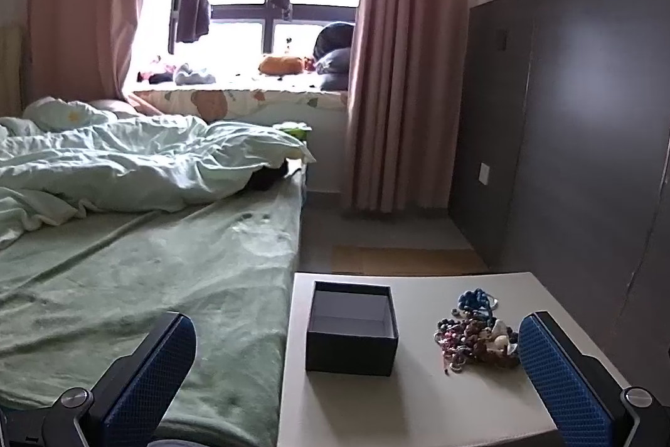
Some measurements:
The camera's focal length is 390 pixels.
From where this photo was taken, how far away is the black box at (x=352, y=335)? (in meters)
Approx. 0.411 m
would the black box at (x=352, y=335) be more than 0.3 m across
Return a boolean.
False
